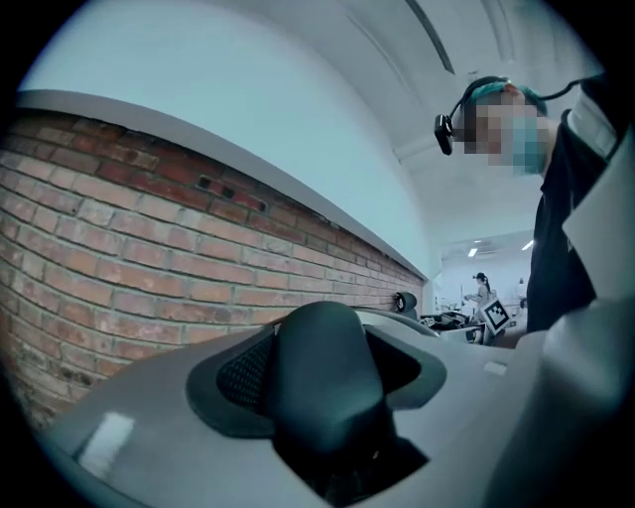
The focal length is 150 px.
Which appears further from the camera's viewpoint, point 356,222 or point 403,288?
point 403,288

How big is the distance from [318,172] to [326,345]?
50.4 cm

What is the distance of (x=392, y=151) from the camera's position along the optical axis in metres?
1.442

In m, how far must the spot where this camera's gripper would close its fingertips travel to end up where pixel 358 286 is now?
0.762

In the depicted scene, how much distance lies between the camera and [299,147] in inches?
16.38

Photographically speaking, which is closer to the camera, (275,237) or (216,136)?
(216,136)

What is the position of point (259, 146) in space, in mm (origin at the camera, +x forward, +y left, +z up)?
(322, 148, 273)

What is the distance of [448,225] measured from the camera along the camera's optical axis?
2.342 m

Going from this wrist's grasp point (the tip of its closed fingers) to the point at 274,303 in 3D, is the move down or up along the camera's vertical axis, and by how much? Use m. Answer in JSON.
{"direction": "down", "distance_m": 0.112}

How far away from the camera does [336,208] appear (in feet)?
1.768

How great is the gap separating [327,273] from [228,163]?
0.548 meters

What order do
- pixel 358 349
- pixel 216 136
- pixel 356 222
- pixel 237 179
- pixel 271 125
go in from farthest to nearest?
pixel 356 222
pixel 237 179
pixel 271 125
pixel 216 136
pixel 358 349

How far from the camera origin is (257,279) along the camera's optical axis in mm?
436

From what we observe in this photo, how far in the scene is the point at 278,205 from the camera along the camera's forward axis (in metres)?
0.517

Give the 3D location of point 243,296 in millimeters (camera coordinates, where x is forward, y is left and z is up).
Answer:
(399, 214, -127)

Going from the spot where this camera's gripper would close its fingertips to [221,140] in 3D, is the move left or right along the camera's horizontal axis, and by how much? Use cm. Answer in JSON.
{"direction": "left", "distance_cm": 23.2}

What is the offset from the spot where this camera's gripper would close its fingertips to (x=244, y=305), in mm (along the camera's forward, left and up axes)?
(286, 219, -99)

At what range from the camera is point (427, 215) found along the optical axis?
102.03 inches

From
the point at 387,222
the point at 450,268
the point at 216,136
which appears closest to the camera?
the point at 216,136

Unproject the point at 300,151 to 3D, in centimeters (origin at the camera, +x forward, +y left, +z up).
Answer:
(41.7, 5.4, 32.0)

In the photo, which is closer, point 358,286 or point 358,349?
point 358,349

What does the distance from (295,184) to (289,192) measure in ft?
0.187

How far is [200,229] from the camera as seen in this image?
338mm

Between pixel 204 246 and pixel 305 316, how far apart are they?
37.8cm

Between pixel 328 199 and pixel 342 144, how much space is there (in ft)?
1.184

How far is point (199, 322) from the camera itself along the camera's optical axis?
1.000 ft

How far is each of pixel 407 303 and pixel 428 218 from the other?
7.814ft
